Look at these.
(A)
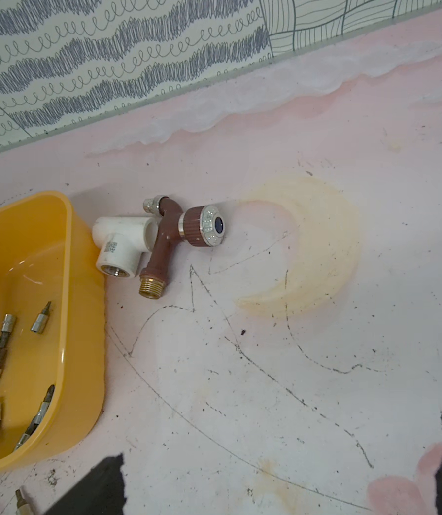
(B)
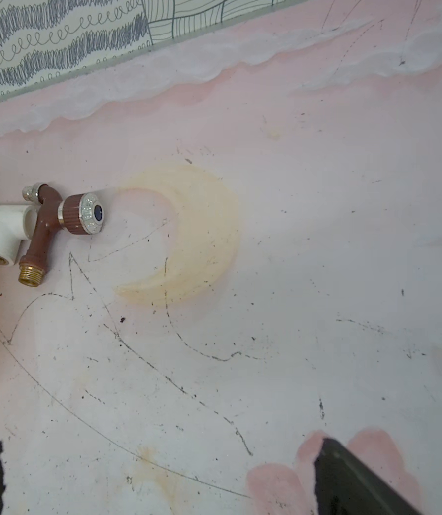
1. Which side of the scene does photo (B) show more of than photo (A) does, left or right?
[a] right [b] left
[a]
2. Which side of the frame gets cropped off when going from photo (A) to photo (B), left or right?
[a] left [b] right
[a]
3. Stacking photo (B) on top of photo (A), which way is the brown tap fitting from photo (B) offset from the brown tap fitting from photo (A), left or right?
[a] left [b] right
[a]
